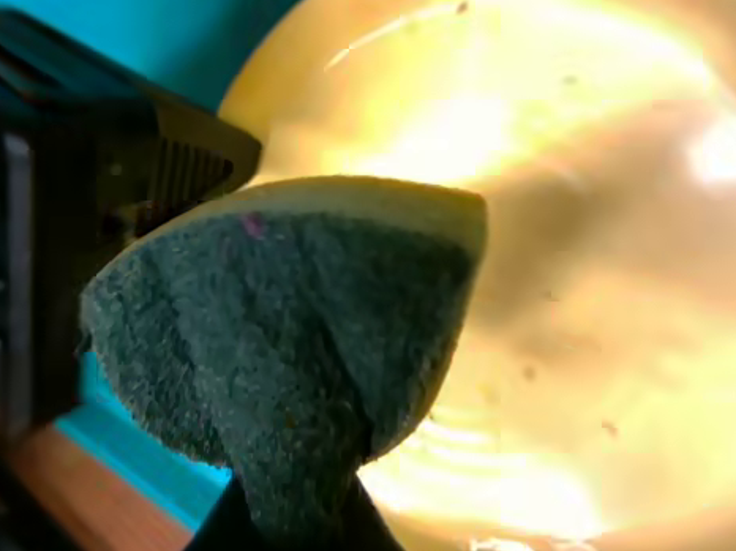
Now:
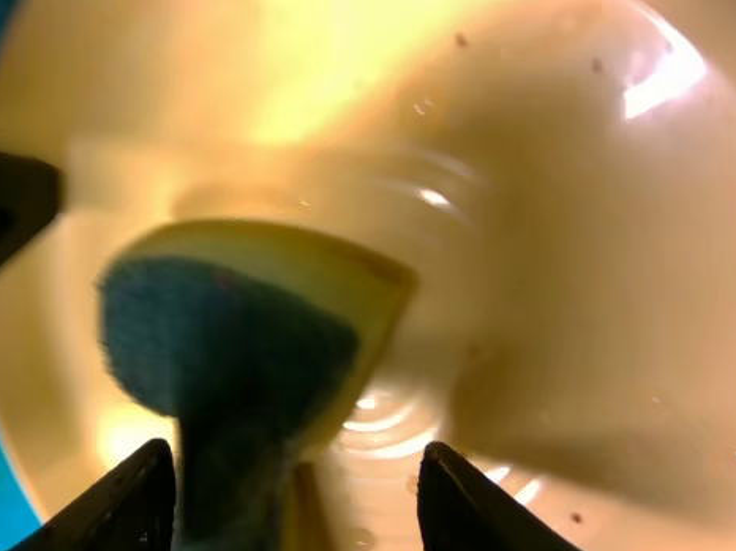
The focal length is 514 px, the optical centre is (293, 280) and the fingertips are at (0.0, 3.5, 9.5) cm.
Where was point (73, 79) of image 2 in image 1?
[283, 83]
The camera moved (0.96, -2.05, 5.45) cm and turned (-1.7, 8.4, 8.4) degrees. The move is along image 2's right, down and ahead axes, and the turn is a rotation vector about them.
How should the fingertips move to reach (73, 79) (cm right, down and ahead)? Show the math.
Same point in image 1: (283, 83)
Lens distortion: small
With the camera's turn undone = (283, 83) rotated by (1.7, -8.4, -8.4) degrees = (176, 71)
Shift in x = 176 - 73 = 103 px
Pixels from centre = 176 - 293 = -117 px
Depth = (focal length · move right - pixels from centre · move ahead) / shift = (514 · 0.96 - (-117) · 5.45) / 103 = (493.44 - (-637.65)) / 103 = 1131.09 / 103 = 11.0 cm
Right of the camera = (x - centre x) · depth / focal length = (73 - 293) · 11.0 / 514 = -4.7 cm
Down from the camera = (y - centre y) · depth / focal length = (79 - 280) · 11.0 / 514 = -4.3 cm
Offset = (right, down, depth) - fingertips = (-4.7, -4.3, 11.0) - (0.0, 3.5, 9.5) = (-4.7, -7.8, 1.5) cm
Would the fingertips close on that exact spot? no
